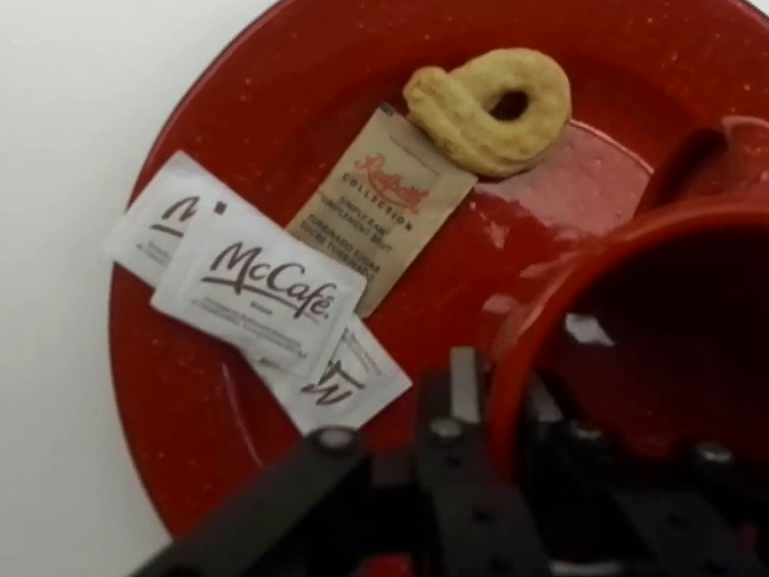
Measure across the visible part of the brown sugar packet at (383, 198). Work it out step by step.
True size ≈ 5.3 cm
Endpoints: (334, 257), (432, 143)
Size in the image = √((432 − 334)² + (257 − 143)²) = 150 px
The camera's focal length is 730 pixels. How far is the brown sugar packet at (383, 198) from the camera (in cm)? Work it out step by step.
Depth = focal length × true size ÷ size in the image = 730 × 5.3 ÷ 150 = 25.8 cm
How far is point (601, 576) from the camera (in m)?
0.100
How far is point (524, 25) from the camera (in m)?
0.247
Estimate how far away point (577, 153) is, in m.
0.261
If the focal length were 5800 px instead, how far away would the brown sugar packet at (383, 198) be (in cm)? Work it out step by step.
Depth = focal length × true size ÷ size in the image = 5800 × 5.3 ÷ 150 = 204.9 cm
